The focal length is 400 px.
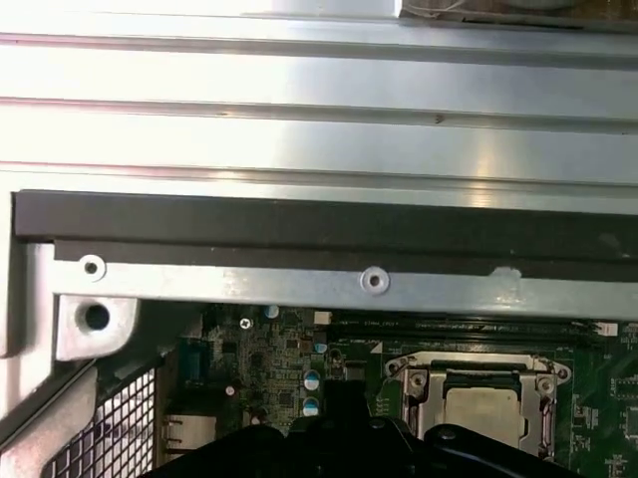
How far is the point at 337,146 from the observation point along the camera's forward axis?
24.0cm

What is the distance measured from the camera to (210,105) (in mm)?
239

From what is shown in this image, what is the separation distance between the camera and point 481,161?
0.792 feet

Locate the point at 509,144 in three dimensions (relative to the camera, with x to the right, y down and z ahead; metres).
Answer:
(0.119, -0.061, 0.242)

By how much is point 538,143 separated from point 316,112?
138 mm

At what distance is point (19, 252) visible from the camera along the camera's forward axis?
0.069m

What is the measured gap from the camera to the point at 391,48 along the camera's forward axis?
0.242 metres

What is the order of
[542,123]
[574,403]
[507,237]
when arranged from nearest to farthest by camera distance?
1. [507,237]
2. [574,403]
3. [542,123]

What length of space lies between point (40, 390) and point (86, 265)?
2.7 centimetres

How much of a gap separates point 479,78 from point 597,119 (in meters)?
0.077

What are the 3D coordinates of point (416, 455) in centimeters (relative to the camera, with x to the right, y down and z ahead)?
(2.5, 5.3, 9.8)

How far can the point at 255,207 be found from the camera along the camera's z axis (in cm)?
6.8

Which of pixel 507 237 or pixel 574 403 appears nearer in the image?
pixel 507 237

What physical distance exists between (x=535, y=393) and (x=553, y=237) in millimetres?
182

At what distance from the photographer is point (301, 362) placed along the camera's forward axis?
0.218 metres

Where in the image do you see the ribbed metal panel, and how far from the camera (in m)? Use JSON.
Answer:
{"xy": [319, 90], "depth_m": 0.241}

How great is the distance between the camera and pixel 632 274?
0.069m

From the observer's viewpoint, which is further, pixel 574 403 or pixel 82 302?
pixel 574 403
